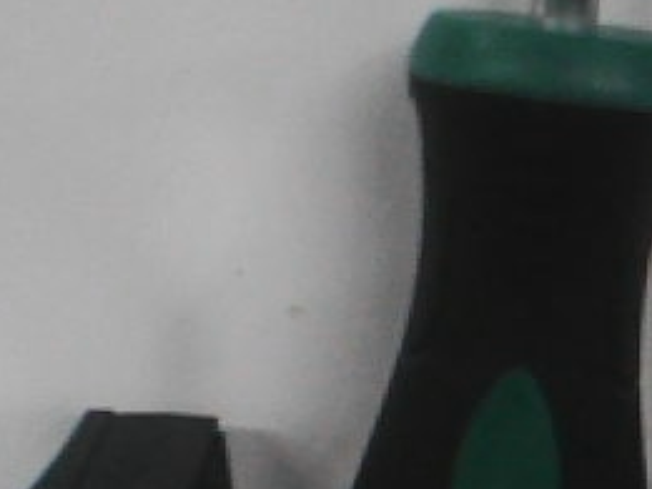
1. At what distance from the camera does pixel (364, 234) appear?
0.122m
2. In terms of distance to the camera, which is greater: pixel (505, 161) or pixel (309, 257)?
Pixel (309, 257)
3. how far behind pixel (427, 63), depth-wise, is pixel (249, 404)?
0.025m
4. how far is pixel (229, 262) from pixel (427, 63) in real life
0.035m
